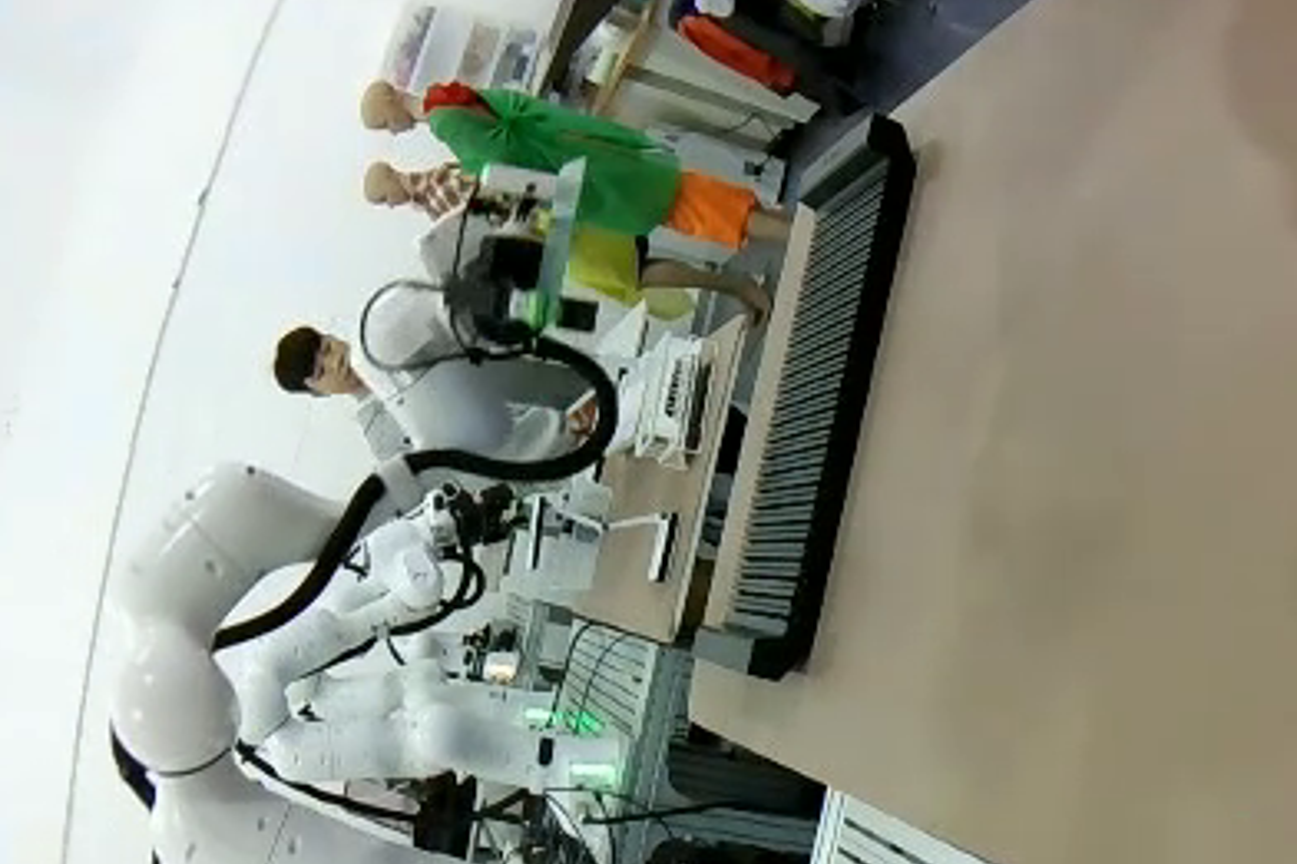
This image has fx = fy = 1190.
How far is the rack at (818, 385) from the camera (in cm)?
100.3
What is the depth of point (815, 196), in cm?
111.4
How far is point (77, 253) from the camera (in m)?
4.44
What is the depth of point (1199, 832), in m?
0.48
